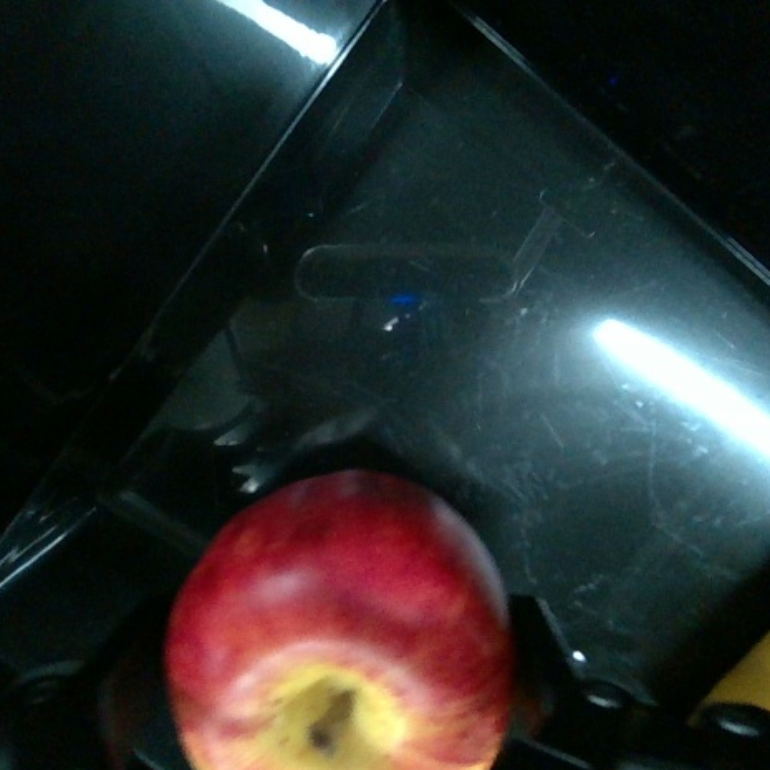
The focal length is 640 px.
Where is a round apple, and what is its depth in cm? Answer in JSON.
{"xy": [338, 638], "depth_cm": 11.2}
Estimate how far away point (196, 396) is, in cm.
17.0
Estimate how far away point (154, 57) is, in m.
0.15
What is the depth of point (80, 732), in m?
0.10
